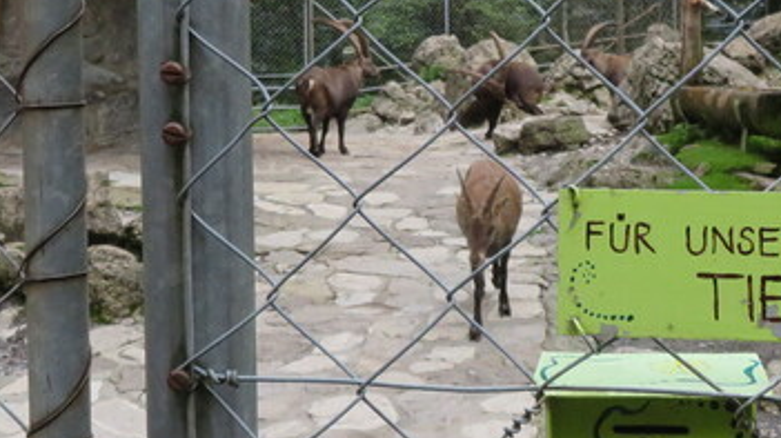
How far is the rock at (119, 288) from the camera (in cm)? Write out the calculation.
Opposite edges: (111, 244), (111, 323)
Real size ~ 37.3 cm
Size in pixels = 323 - 244 = 79 px
Focal length ~ 1060 px
Depth = focal length * real size / size in pixels = 1060 * 37.3 / 79 = 500.5 cm
